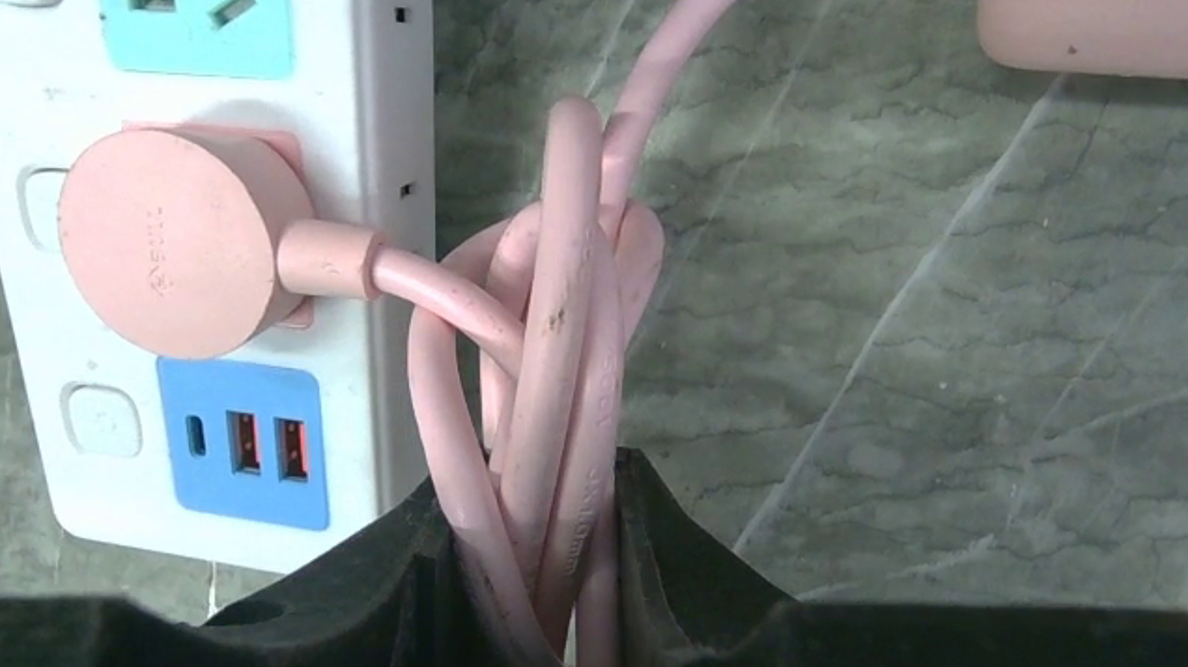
Q1. Treated as a south-up map, would the white power strip lie to the north of the pink plug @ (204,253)?
A1. no

Q2. After mirroring the image top-to-bottom, which would appear higher, the white power strip or the pink plug?
A2. the pink plug

